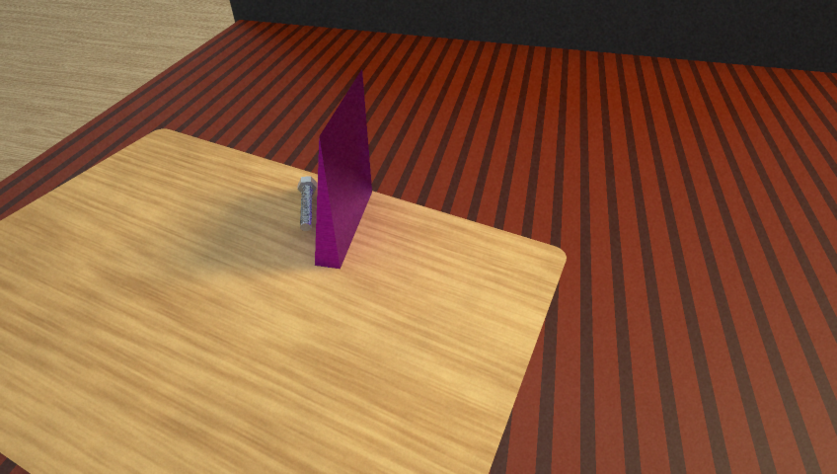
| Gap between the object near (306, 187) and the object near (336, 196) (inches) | 0.8 inches |
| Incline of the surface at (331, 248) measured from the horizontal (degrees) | 90° |
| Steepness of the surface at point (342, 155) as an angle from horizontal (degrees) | 90° |
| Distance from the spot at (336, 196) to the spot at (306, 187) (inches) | 5.0 inches |
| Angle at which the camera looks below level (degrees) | 43° |
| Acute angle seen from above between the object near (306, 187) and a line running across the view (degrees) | 82° |
